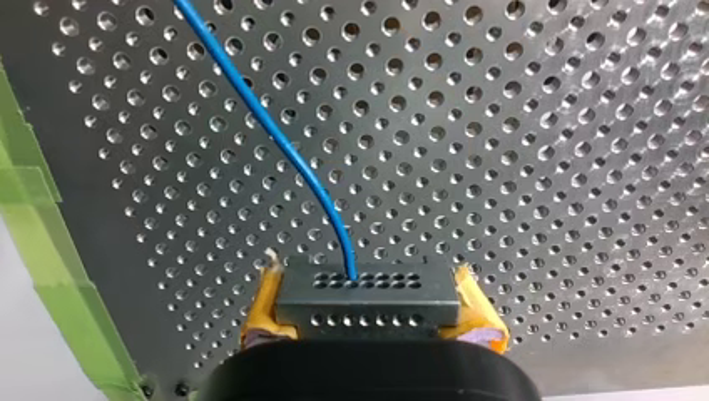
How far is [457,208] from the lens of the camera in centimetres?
31.2

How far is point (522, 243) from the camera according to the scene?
12.67 inches

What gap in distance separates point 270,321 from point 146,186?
21.9cm

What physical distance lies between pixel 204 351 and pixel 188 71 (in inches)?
8.49

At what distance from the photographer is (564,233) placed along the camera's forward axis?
31.7 cm

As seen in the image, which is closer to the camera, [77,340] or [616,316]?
[616,316]

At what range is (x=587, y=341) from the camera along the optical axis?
36.9 cm

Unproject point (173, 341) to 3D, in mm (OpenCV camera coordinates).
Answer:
(-137, 95, 377)

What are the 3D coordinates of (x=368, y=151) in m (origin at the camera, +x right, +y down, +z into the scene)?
(0.007, -0.036, 0.288)

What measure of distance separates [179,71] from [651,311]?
13.47 inches

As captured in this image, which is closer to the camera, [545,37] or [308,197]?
[545,37]

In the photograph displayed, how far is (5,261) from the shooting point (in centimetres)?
34.0

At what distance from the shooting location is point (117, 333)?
1.227 feet

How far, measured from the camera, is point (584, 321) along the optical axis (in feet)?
1.177

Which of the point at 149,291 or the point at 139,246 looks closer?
the point at 139,246

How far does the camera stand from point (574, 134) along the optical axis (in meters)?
0.281

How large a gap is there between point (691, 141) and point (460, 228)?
0.136 meters
